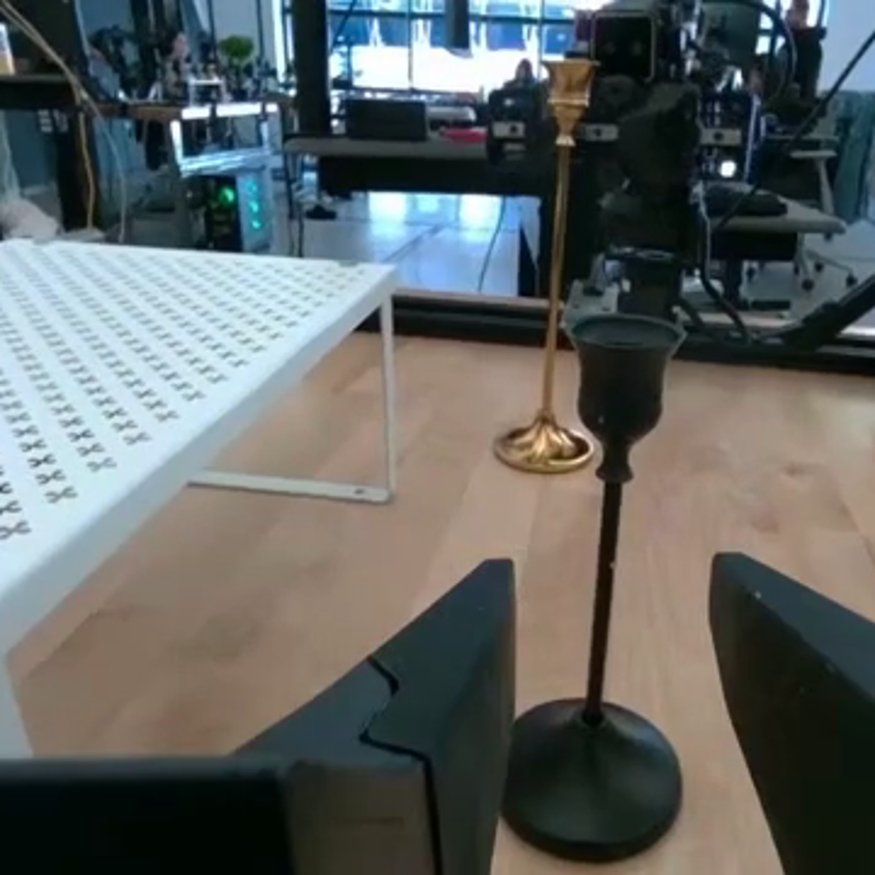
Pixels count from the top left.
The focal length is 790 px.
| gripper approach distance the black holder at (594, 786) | 11.6 cm |
